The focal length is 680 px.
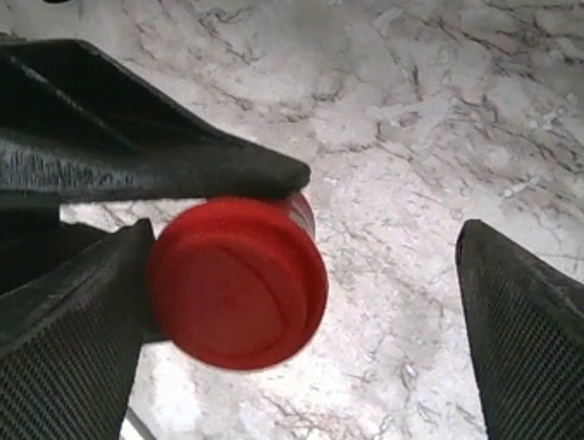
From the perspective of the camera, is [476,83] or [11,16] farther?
[11,16]

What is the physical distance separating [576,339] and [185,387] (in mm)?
326

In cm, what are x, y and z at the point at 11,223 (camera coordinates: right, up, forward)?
(-7.1, -0.1, 17.4)

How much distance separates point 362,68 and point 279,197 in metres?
0.23

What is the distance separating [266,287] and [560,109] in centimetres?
24.4

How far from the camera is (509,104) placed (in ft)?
1.08

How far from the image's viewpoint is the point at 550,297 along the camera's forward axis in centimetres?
10.0

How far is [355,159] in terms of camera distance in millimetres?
359

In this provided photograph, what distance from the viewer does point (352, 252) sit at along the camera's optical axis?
1.169 feet

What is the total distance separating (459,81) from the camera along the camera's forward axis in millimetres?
341

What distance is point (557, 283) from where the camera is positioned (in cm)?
10.6

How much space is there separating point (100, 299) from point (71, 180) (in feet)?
0.10

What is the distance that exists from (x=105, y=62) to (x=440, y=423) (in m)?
0.24

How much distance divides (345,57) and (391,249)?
107mm

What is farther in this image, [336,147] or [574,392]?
[336,147]

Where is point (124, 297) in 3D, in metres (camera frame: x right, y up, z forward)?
(-0.031, -0.014, 0.131)

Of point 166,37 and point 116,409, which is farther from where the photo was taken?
point 166,37

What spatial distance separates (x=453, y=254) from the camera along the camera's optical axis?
0.34 m

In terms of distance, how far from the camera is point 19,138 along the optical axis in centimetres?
13.2

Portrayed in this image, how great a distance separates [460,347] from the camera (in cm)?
33.2

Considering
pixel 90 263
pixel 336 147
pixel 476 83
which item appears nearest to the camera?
pixel 90 263

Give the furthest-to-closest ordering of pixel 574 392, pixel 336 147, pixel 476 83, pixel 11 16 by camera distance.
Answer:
pixel 11 16, pixel 336 147, pixel 476 83, pixel 574 392

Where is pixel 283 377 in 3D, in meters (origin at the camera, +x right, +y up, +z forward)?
(-0.004, -0.082, 0.366)
